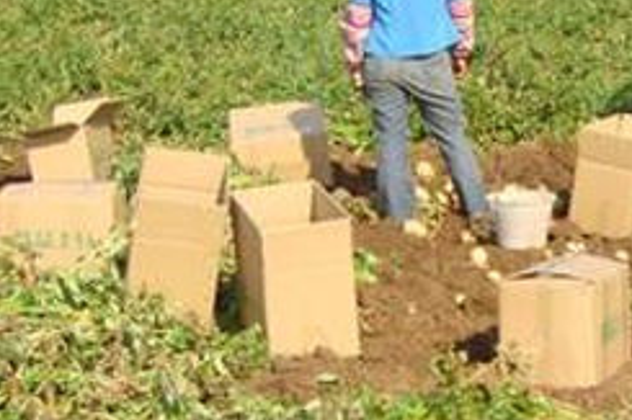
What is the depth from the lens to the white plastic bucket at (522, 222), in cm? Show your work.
Edges: (489, 198), (556, 198)
Real size across the line of sight ≈ 30.4 cm
Size in pixels = 556 − 489 = 67 px
Focal length ≈ 1430 px
Distance from the camera = focal length × real size / size in pixels = 1430 × 30.4 / 67 = 648.8 cm
